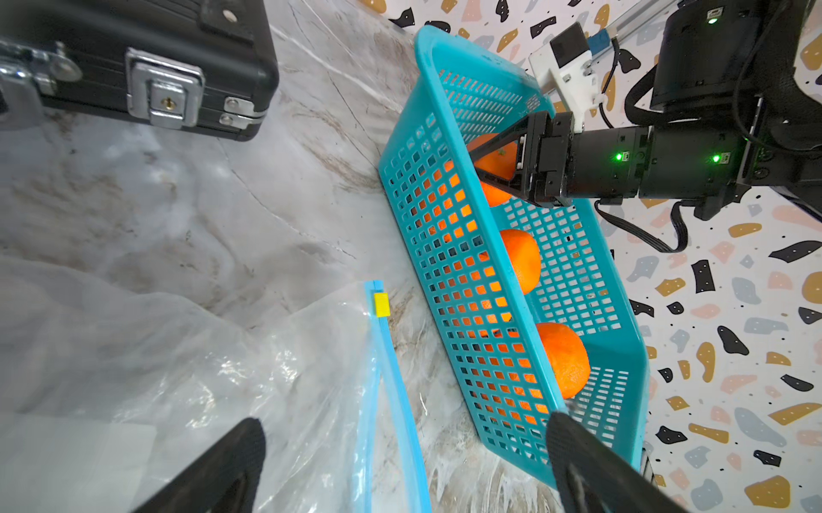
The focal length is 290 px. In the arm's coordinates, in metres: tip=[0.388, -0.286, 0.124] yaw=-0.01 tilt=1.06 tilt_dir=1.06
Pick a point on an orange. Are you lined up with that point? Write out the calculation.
Orange: pixel (563, 346)
Going straight down, the gripper lands at: (288, 416)
Gap right in the image ≈ 0.236 m
Gap up in the image ≈ 0.052 m
Image right, in the arm's axes = (cos(yaw), sin(yaw)) = (cos(-0.01), sin(-0.01)) = (1.000, -0.010)
Image up, in the arm's axes = (-sin(yaw), cos(yaw)) = (0.010, 1.000)
Move = gap right × image right + gap up × image up = 0.236 × (1.000, -0.010) + 0.052 × (0.010, 1.000) = (0.237, 0.050) m
New position = tip + move = (0.388, -0.286) + (0.237, 0.050) = (0.625, -0.236) m
Distance to move = √(0.237² + 0.050²) = 0.242 m
Lined up (within 0.02 m)? 0.242 ≥ 0.02, so no
